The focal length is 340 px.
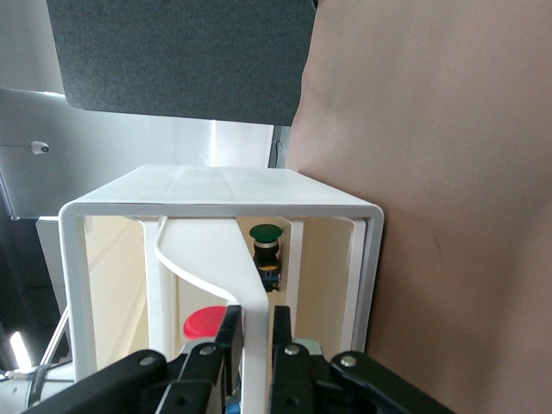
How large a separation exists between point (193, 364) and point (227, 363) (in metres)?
0.02

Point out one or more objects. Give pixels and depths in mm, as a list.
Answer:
- drawer [226, 285]: 180 mm
- button [206, 325]: 227 mm

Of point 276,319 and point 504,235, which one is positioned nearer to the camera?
point 276,319

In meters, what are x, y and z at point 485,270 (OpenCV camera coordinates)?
(0.134, 0.039, 0.215)

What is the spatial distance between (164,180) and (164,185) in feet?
0.17

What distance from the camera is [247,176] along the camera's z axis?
50.5 cm

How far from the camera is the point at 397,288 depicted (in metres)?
0.31

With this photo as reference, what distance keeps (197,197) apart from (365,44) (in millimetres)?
274

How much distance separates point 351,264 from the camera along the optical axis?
0.34 m

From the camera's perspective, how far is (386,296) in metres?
0.33

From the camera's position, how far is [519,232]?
19.2cm

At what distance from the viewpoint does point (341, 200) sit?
344 mm

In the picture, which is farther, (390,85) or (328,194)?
(328,194)

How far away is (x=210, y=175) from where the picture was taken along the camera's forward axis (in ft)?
1.62

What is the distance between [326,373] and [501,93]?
0.20 meters

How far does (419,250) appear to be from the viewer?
0.923 ft

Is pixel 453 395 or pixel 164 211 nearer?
pixel 453 395

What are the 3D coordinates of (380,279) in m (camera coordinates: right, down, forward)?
(0.105, 0.070, 0.343)
